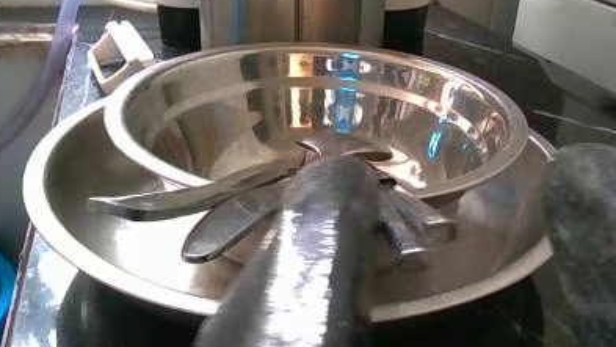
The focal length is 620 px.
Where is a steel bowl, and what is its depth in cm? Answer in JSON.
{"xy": [202, 115], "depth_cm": 23.7}
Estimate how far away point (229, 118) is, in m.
0.244
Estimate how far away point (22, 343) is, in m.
0.178
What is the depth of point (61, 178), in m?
0.202
